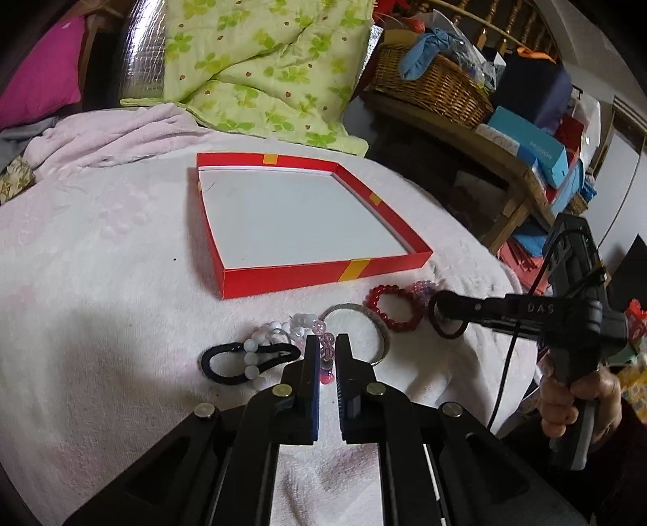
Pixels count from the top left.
From this vantage point, how far off is the red box lid seen at (x=324, y=275) (cm)? Write numbers in words.
Twenty-three centimetres.
Estimate the camera's range to the surface at (x=404, y=204). Answer in cm. Write numbers in words.
Fifty-one centimetres.
How far back from the surface at (x=311, y=338) is the surface at (x=388, y=112) along the optical axis (cm)? Write numbers in words.
Sixty-eight centimetres.
What's farther from the viewpoint: the surface at (x=297, y=484) or the surface at (x=325, y=270)?
The surface at (x=325, y=270).
